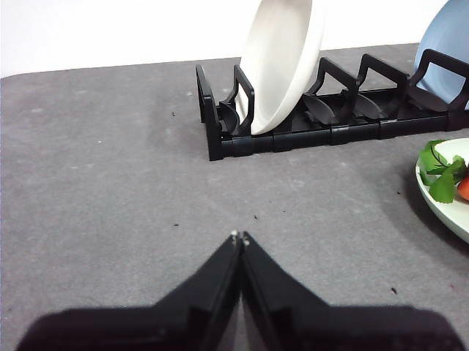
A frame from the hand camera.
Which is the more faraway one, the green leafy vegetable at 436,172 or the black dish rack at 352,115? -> The black dish rack
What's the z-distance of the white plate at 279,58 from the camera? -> About 0.400 metres
